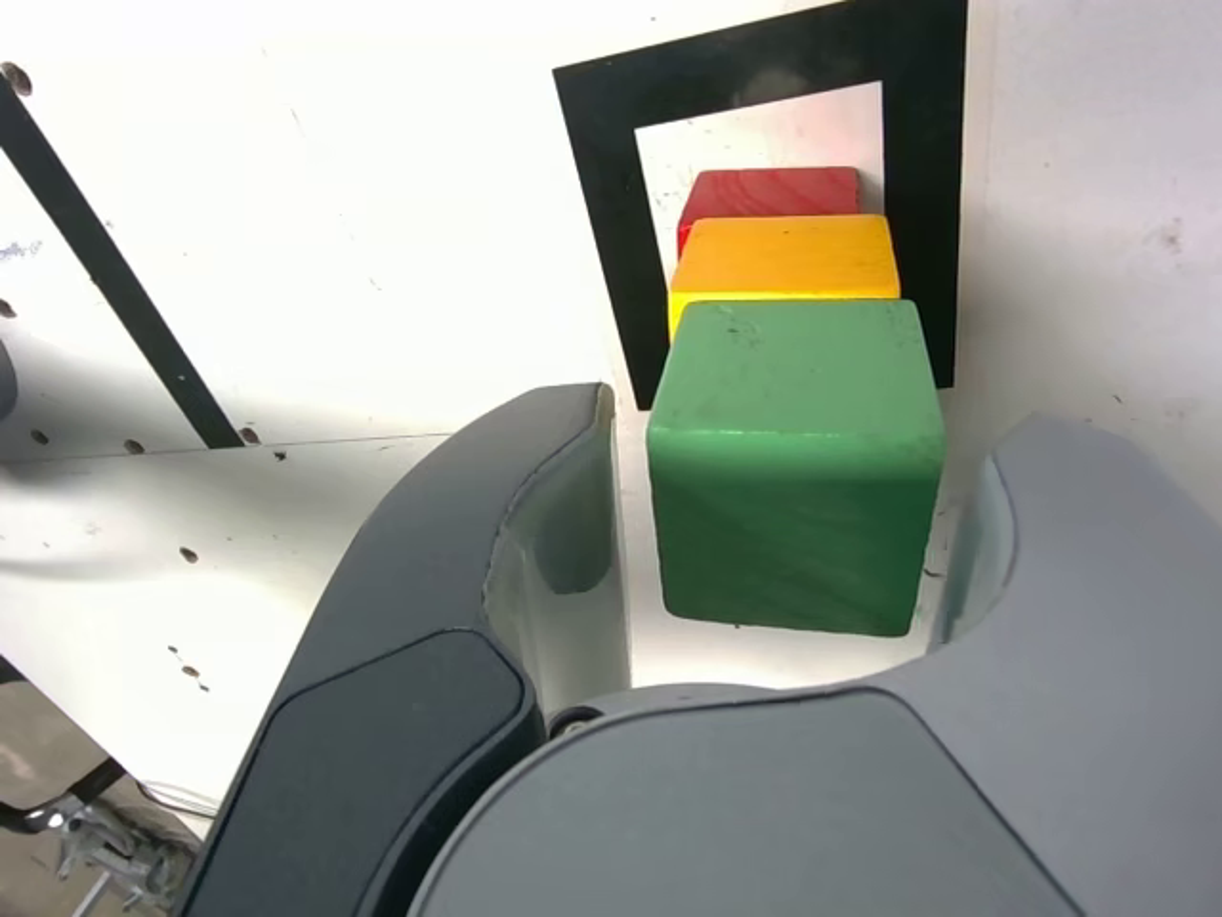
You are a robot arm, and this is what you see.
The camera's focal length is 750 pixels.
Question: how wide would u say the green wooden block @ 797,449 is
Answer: Roughly 38 millimeters.

